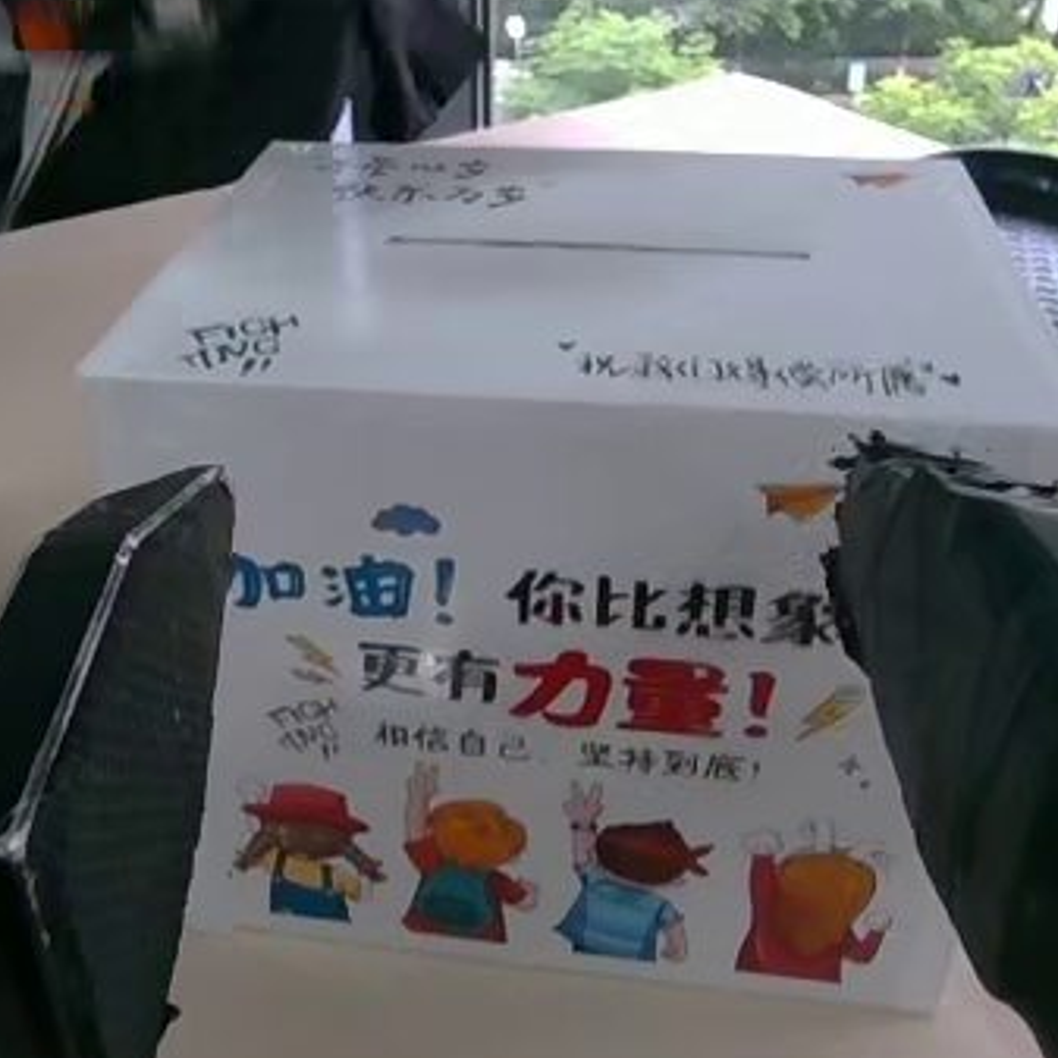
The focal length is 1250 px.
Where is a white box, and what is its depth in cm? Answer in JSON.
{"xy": [529, 403], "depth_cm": 19.5}
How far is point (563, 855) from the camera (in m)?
0.244
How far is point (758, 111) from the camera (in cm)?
74.4
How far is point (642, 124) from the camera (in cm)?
72.9
